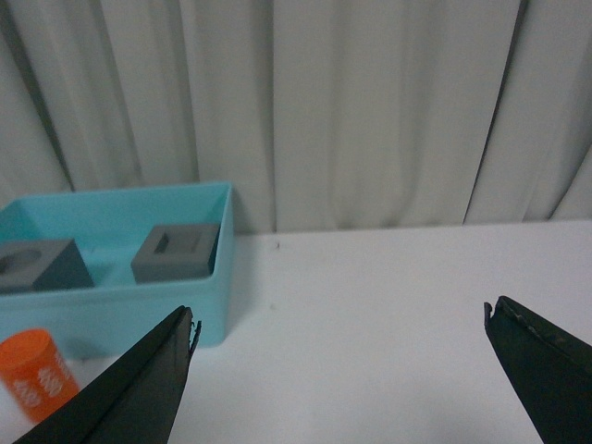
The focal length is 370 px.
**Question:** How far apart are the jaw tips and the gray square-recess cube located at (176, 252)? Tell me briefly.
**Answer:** From the fingertips, the distance to the gray square-recess cube located at (176, 252) comes to 15.2in.

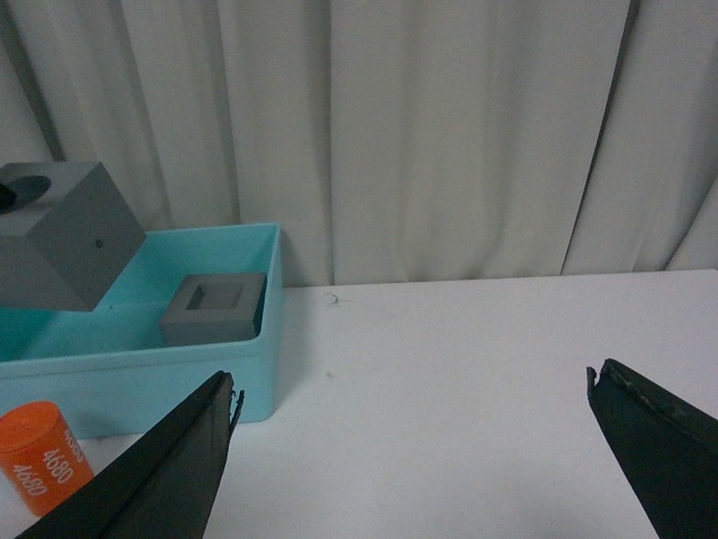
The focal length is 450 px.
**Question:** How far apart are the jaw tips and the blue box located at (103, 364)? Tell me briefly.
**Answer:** From the fingertips, the distance to the blue box located at (103, 364) comes to 13.2in.

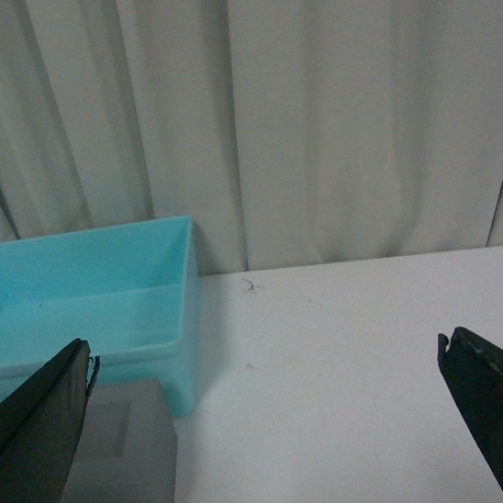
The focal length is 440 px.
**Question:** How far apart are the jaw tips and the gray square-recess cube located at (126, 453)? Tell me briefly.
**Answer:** From the fingertips, the distance to the gray square-recess cube located at (126, 453) comes to 9.8in.

